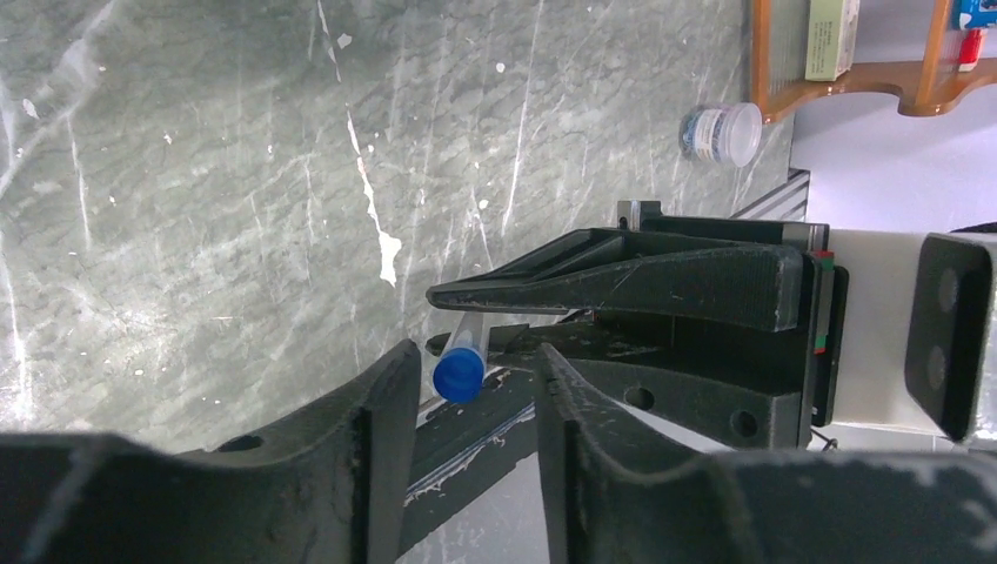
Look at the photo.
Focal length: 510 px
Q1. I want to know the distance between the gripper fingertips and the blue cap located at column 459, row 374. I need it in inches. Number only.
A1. 0.8

